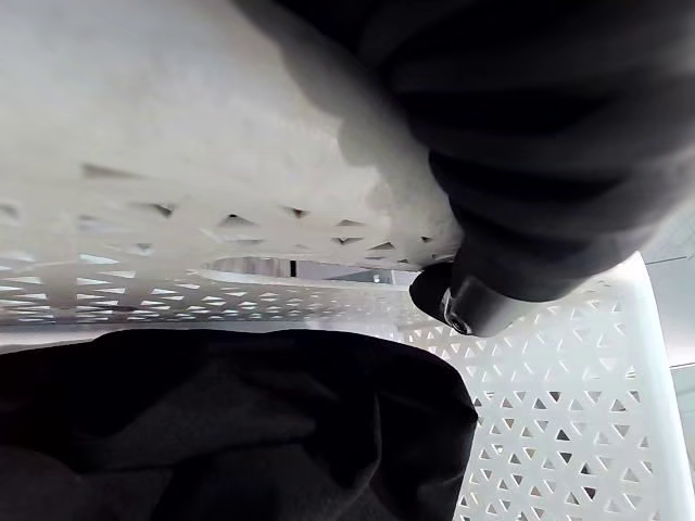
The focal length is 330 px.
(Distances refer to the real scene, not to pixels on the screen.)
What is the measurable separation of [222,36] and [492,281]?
0.07 m

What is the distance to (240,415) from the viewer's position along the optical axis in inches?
3.99

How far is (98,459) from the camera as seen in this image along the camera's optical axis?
81 millimetres

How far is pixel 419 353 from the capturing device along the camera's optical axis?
0.483 feet

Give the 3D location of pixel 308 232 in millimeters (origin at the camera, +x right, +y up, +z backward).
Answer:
(-10, 8, -71)

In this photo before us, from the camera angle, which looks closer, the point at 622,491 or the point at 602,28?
the point at 602,28

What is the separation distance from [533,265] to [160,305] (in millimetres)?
118

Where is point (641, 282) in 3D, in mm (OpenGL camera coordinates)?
(132, -6, -152)

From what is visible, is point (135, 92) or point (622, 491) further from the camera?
point (622, 491)

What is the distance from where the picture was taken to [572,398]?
164 millimetres

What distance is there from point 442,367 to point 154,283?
11.6 centimetres

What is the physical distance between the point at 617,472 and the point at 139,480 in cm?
18.8

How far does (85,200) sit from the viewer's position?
0.05 meters

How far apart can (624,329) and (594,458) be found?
6.2 centimetres

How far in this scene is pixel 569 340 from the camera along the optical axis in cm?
17.0

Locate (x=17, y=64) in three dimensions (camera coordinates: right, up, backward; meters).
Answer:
(-0.034, 0.021, -0.032)

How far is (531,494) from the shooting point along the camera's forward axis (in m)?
0.17

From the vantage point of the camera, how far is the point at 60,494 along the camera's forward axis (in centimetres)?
7.5

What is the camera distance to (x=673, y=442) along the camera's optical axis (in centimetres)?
13.6

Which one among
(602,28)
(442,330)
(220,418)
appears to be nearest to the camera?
(602,28)

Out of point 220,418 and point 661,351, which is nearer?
point 220,418

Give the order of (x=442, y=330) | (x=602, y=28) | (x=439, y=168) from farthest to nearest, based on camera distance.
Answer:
(x=442, y=330) → (x=439, y=168) → (x=602, y=28)

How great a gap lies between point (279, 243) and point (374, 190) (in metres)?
0.03
